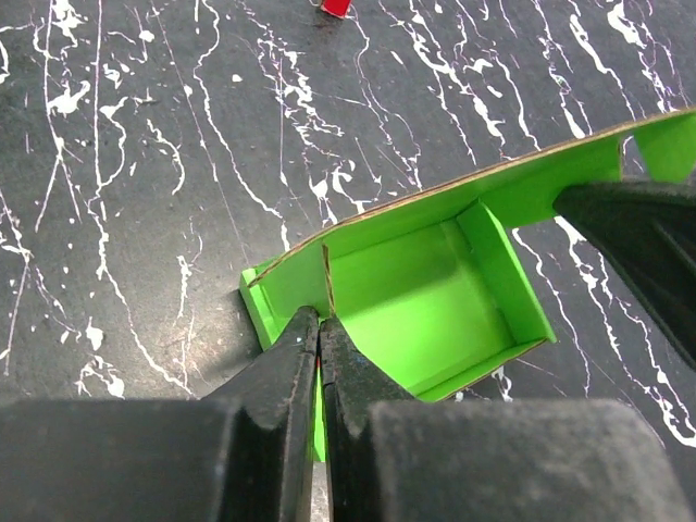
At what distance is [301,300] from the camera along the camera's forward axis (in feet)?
0.531

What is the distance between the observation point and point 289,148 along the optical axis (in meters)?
0.242

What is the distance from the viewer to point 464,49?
311 mm

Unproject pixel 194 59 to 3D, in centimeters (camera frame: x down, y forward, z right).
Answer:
(-10.4, 23.9, -8.0)

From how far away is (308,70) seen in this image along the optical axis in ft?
0.860

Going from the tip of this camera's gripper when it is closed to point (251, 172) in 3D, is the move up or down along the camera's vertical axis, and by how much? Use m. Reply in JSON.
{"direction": "up", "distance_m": 0.063}

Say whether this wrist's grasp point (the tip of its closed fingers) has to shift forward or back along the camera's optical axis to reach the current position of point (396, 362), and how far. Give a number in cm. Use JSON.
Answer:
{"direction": "forward", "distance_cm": 7.4}

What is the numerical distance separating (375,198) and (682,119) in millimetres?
136

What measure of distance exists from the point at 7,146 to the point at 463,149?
0.767 feet

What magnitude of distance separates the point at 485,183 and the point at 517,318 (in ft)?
0.299

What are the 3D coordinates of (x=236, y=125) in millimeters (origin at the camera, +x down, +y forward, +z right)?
(-68, 236, -56)

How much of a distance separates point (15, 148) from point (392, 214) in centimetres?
16.5

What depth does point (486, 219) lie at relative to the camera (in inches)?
9.12

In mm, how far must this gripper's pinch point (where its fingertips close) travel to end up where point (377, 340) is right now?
80

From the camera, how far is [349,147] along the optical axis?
25.5cm

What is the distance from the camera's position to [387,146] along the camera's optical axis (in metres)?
0.265

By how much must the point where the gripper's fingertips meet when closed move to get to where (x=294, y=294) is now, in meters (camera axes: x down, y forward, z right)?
(-0.007, 0.018, -0.010)

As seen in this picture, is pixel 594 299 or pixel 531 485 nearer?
pixel 531 485

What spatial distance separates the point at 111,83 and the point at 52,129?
0.037m

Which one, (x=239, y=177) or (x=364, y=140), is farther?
(x=364, y=140)

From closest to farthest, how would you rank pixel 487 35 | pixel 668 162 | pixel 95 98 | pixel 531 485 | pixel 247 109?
pixel 531 485, pixel 668 162, pixel 95 98, pixel 247 109, pixel 487 35

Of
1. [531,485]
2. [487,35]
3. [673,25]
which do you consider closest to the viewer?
[531,485]

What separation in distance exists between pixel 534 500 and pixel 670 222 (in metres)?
0.161

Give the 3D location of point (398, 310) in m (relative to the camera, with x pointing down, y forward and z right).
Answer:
(0.024, 0.231, 0.024)

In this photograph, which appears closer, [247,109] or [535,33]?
[247,109]

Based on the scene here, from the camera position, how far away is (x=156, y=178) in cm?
21.3

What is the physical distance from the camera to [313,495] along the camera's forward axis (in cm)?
19.4
